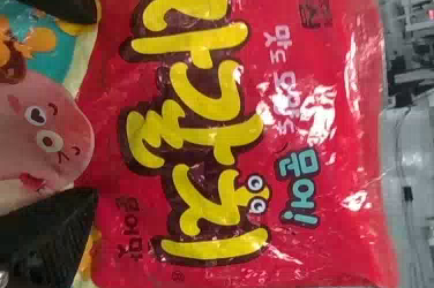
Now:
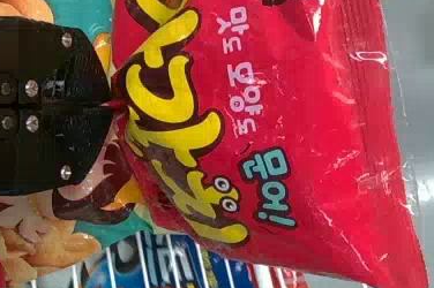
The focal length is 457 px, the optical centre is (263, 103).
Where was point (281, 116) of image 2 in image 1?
moved
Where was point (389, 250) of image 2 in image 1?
moved
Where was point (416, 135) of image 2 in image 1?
hidden
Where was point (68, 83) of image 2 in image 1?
moved
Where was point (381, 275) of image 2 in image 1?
moved
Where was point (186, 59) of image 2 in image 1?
moved
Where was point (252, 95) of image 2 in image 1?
moved
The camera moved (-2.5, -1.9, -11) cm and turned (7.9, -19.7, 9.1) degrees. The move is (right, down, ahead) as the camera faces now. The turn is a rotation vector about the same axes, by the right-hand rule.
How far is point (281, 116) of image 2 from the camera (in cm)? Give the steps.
Same point in image 1: it moved, so can't triangulate
Depth ≈ 14.4 cm
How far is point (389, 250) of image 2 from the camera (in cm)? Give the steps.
Same point in image 1: it moved, so can't triangulate
Depth ≈ 14.3 cm
